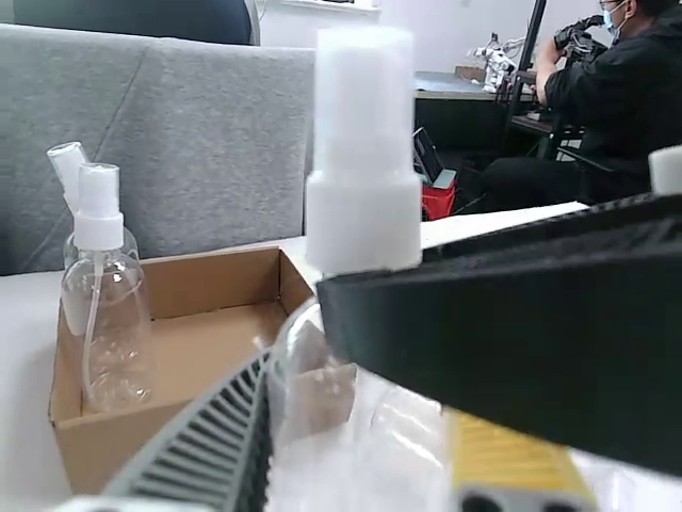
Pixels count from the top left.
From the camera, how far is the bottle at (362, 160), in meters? Approx. 0.092 m
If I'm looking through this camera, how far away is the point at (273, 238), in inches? Approx. 20.5 in
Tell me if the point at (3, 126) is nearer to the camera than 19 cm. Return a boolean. False
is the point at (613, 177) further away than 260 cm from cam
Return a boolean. False
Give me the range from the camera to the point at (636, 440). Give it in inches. Approx. 2.0 in
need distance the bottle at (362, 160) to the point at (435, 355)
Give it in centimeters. Approx. 4.1 cm
